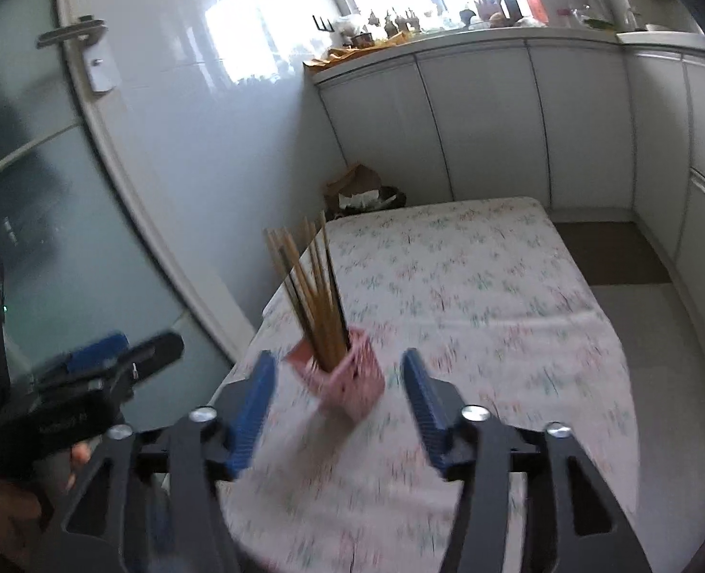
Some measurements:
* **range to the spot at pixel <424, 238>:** 24 inches
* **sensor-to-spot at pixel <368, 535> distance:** 8 inches
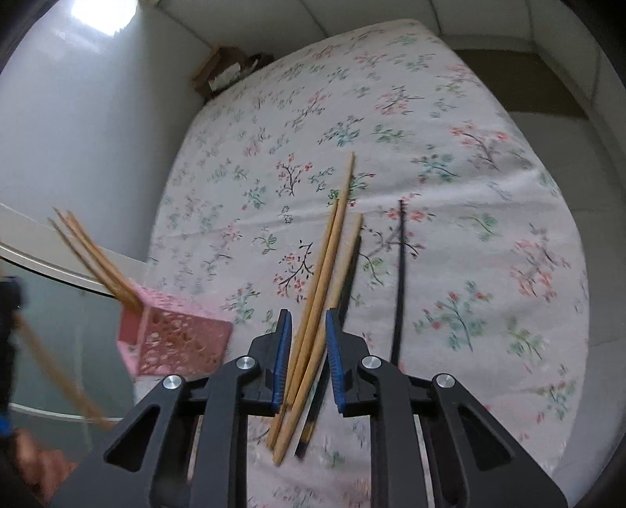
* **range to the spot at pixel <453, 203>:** 6 inches
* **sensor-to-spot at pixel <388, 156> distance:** 8 inches
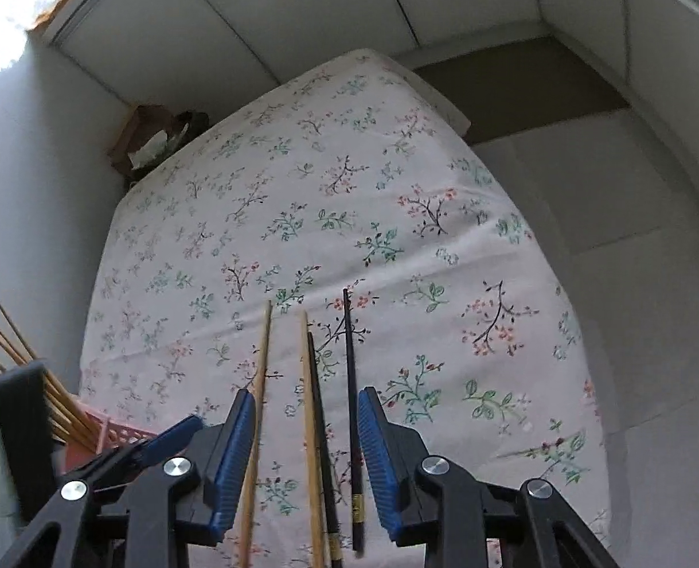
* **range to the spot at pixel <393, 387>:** 9 inches
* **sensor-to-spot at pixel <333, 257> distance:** 12 inches
